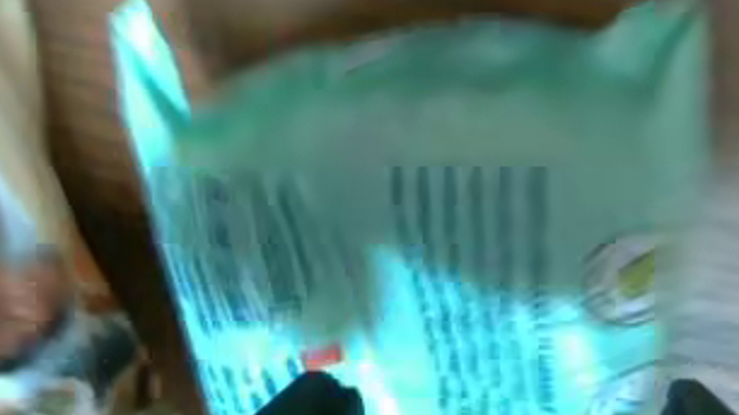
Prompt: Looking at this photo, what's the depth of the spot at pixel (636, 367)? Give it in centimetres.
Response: Its depth is about 10.2 centimetres.

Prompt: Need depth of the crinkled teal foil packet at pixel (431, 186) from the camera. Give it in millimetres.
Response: Approximately 96 millimetres.

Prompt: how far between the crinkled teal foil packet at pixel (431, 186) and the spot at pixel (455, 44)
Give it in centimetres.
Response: They're about 1.9 centimetres apart.

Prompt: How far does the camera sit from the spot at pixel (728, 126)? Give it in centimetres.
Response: Its depth is about 10.5 centimetres.

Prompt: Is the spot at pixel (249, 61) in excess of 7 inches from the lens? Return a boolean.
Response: False

